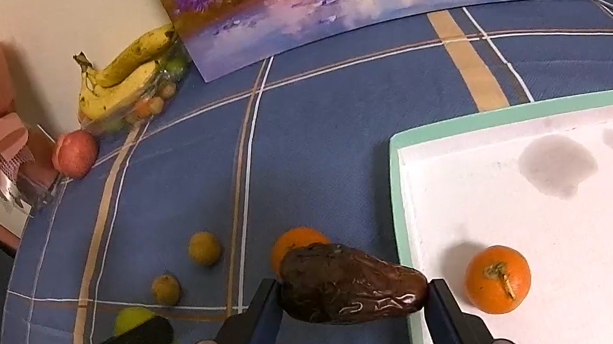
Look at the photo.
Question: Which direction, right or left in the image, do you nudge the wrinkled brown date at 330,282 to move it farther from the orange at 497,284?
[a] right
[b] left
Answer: [b] left

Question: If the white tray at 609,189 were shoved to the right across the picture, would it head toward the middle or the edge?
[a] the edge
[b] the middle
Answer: [a] the edge

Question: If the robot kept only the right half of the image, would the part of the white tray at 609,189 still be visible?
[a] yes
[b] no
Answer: [a] yes

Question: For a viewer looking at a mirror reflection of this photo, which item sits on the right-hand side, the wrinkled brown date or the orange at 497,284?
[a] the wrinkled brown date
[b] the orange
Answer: [a] the wrinkled brown date

